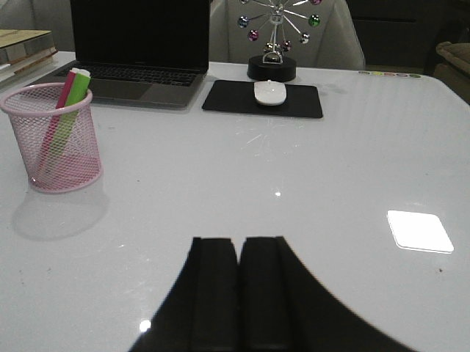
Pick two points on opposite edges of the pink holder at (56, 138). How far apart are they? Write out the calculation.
Real size ≈ 12.9 cm
Edges: (44, 83), (58, 192)
Size in the image = √((58 − 44)² + (192 − 83)²) = 110 px
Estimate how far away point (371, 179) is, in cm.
45.3
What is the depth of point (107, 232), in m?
0.357
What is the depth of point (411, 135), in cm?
56.4
